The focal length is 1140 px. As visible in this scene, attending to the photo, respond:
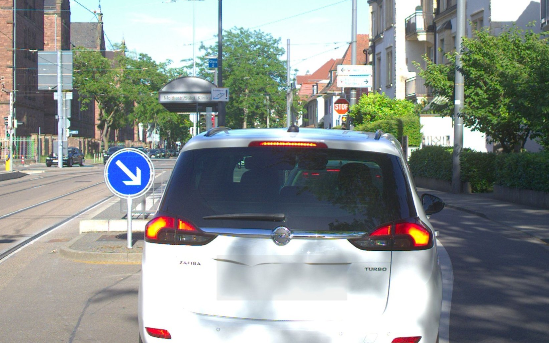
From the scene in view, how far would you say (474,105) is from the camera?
3455cm

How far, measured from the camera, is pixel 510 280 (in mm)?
13668

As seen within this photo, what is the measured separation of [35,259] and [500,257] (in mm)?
6468

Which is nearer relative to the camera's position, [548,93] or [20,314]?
[20,314]

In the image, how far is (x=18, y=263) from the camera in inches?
578

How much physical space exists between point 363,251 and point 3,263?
377 inches

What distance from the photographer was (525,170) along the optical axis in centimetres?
2882

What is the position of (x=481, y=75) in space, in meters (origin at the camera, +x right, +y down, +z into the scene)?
(6.24, -2.86, 34.30)

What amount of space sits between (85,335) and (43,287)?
3388mm

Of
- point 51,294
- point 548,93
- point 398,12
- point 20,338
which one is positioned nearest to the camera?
point 20,338

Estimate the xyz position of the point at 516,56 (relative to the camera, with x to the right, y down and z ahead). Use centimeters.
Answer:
(663, -312, 3110)

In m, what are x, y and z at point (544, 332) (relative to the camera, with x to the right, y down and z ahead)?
(2.34, 1.38, 9.88)

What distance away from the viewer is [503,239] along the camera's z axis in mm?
19355

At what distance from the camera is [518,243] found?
18703 millimetres

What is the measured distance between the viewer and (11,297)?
11503 mm

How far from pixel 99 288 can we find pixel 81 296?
663 millimetres

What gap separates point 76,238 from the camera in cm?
1843

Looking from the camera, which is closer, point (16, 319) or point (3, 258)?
point (16, 319)

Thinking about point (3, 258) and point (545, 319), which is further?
point (3, 258)

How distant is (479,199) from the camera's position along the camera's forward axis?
3062cm

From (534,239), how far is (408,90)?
4773 centimetres

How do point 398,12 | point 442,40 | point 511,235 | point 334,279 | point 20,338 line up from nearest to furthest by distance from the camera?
point 334,279
point 20,338
point 511,235
point 442,40
point 398,12

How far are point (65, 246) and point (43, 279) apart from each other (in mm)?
3955
